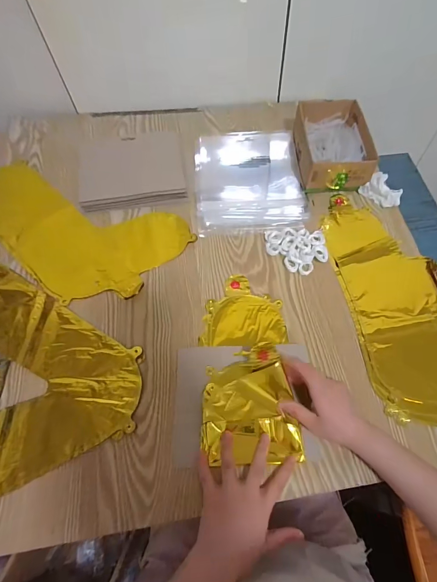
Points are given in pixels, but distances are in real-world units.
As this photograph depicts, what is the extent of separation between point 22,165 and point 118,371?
1.614ft

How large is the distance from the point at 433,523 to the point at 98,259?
602mm

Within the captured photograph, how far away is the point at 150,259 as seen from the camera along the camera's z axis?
1.872ft

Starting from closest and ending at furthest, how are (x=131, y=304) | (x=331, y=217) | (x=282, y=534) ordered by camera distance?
(x=282, y=534)
(x=131, y=304)
(x=331, y=217)

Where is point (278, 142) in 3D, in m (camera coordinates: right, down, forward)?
(0.134, -0.319, 0.711)

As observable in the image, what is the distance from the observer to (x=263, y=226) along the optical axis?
1.985 ft

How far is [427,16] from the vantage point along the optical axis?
807 millimetres

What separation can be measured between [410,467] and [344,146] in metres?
0.578

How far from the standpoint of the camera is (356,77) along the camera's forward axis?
963 millimetres

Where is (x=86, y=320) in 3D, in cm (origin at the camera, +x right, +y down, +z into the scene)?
(-20.3, 4.9, 52.1)

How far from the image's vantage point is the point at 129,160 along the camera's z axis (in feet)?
2.215

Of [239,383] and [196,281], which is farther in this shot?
[196,281]

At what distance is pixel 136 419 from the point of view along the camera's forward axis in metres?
0.442

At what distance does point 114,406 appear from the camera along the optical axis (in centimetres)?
44.8

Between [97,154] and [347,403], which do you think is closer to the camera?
[347,403]

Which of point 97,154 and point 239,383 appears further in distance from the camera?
point 97,154

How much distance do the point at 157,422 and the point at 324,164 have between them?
20.28 inches

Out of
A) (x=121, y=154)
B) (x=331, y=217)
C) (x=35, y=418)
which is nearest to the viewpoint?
(x=35, y=418)

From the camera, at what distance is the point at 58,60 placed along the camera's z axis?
0.705m

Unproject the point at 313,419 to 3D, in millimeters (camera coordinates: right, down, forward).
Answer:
(121, 163, 389)

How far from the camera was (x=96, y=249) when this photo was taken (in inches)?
23.25

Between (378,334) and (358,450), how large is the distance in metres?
0.184

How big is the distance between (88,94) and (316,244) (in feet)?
1.957
